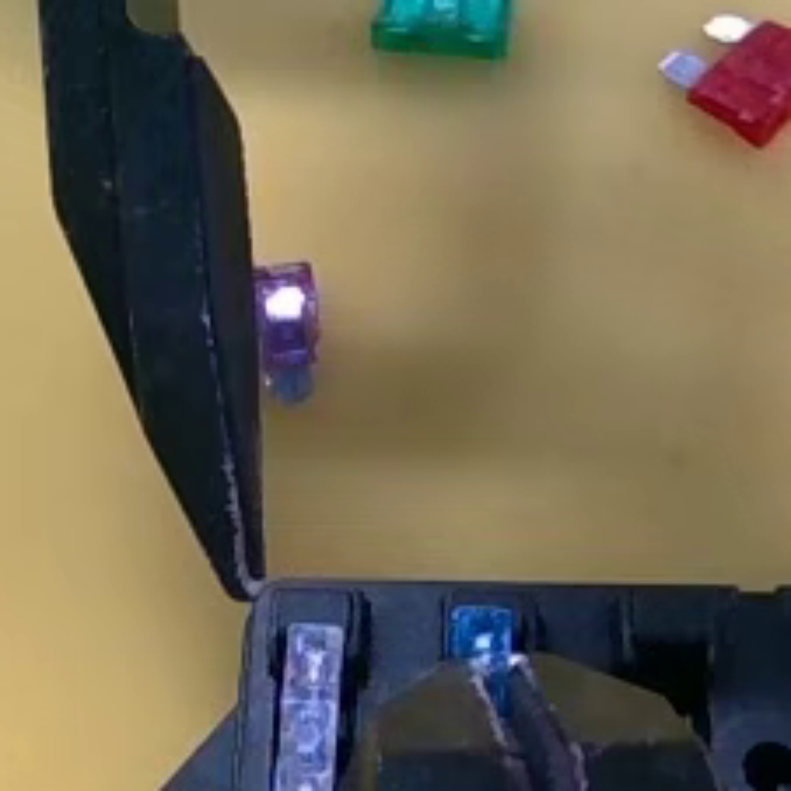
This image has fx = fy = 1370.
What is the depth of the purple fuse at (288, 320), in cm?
17.1
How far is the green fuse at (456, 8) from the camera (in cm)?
19.1
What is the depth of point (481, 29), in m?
0.186
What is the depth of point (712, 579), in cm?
15.2
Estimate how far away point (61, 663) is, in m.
0.151
